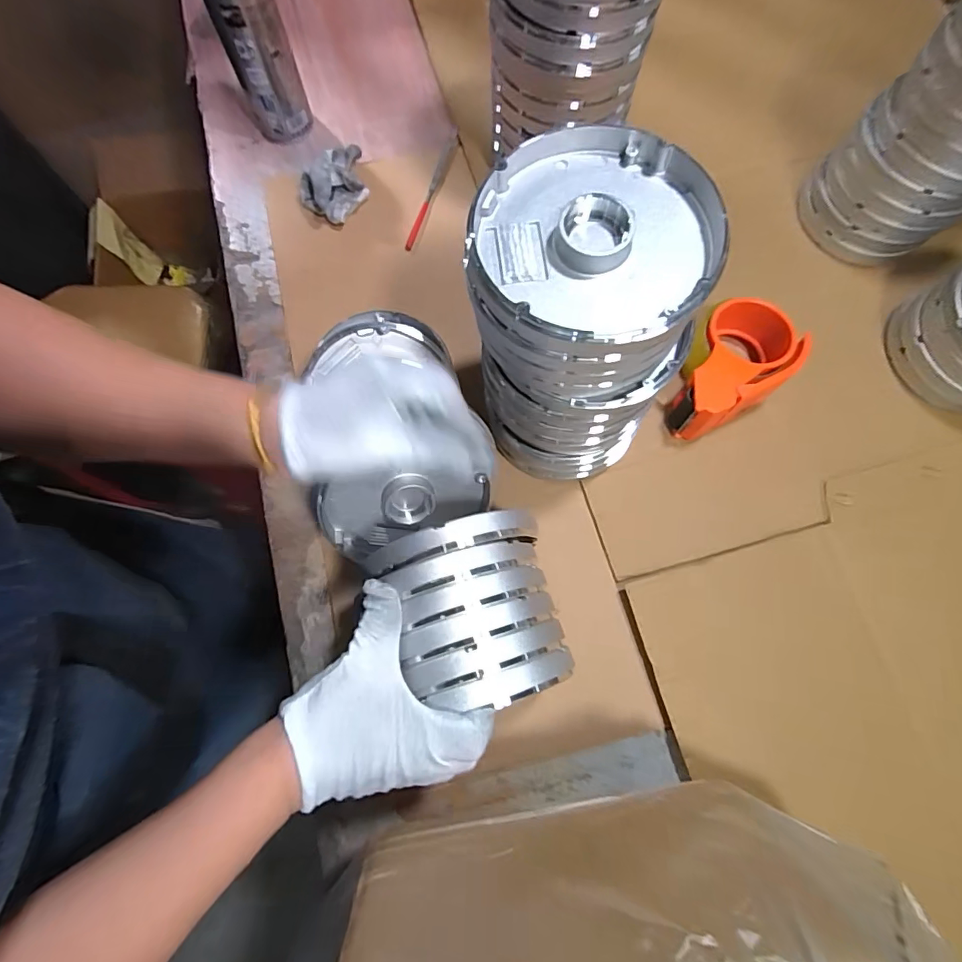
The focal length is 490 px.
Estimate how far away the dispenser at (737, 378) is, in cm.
47.2
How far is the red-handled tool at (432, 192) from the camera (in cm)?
55.5
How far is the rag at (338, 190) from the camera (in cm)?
53.0
